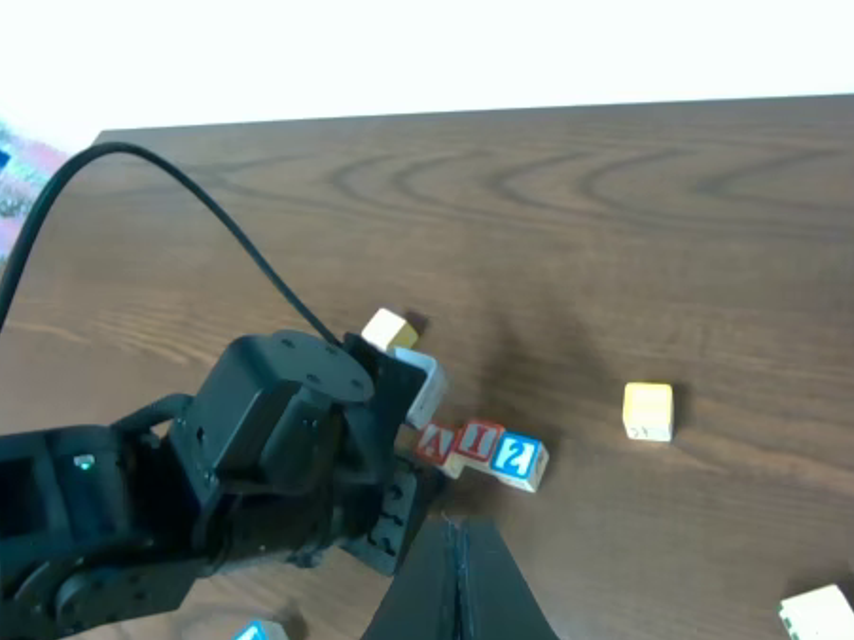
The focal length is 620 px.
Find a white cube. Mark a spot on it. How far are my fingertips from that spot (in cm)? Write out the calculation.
Where the fingertips would meet: pixel (447, 563), depth ≈ 9.5 cm
White cube: pixel (818, 616), depth ≈ 32.4 cm
Forward = object depth - fingertip depth = 32.4 - 9.5 = 22.9 cm
Right of the fingertips ≈ 19.8 cm
Down from the fingertips ≈ 11.4 cm
Distance = √(forward² + right² + down²) = √(22.9² + 19.8² + 11.4²) = 32.3 cm
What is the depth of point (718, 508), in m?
0.394
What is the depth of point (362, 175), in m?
0.682
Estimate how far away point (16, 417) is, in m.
0.683
